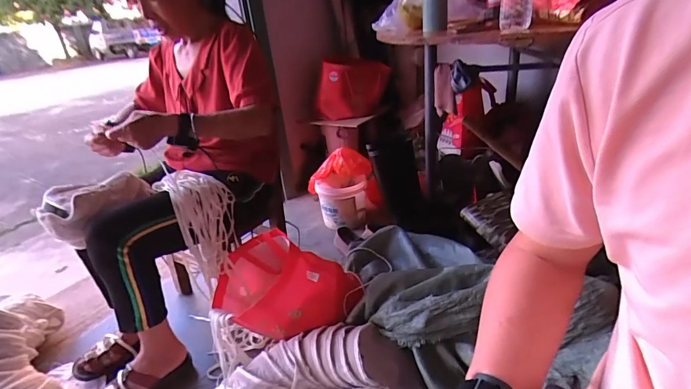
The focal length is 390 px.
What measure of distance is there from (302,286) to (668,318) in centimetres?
72.8

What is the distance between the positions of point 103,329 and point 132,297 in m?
0.507

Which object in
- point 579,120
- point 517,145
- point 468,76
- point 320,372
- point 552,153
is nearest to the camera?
point 579,120

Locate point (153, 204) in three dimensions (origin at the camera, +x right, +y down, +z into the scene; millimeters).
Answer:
(-449, 22, 906)

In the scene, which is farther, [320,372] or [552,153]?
[320,372]

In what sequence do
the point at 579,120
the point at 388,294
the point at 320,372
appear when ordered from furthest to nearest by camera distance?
1. the point at 388,294
2. the point at 320,372
3. the point at 579,120

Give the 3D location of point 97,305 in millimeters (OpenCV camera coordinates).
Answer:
(-873, 389, 1363)

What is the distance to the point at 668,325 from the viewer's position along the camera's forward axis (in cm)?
25.3

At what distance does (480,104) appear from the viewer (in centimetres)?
148.6

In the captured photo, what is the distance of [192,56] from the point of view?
0.968 m

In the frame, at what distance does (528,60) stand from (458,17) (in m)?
0.474

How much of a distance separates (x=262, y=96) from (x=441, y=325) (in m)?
0.642

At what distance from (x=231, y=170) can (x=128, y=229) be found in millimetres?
286

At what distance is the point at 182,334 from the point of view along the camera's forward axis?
1205 millimetres

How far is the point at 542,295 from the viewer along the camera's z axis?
0.393m

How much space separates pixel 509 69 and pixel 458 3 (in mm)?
433

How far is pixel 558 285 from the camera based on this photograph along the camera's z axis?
396mm

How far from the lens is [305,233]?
170.3cm

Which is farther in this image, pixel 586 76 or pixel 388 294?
pixel 388 294

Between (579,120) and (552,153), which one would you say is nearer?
(579,120)

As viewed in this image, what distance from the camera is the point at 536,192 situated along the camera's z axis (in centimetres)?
35.2

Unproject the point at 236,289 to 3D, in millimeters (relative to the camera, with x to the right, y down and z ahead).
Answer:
(-291, 255, 1035)

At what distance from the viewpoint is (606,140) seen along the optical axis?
25.0 centimetres
